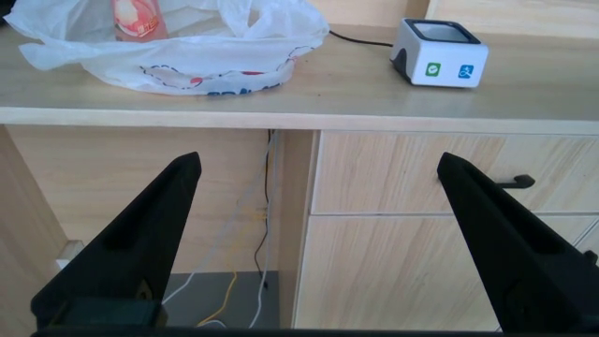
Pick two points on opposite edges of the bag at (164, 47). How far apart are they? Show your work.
Physical size ≈ 29.8 cm
Edge pixels: (19, 47), (317, 47)
Size in pixels = 317 - 19 = 298 px
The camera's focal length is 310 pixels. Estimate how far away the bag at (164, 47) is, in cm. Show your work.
Depth = focal length · physical size / size in pixels = 310 · 29.8 / 298 = 31.0 cm
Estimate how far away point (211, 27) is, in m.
0.441
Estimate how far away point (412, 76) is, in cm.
40.1
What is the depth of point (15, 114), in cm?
28.8
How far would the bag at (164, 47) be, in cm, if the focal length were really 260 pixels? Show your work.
Depth = focal length · physical size / size in pixels = 260 · 29.8 / 298 = 26.0 cm
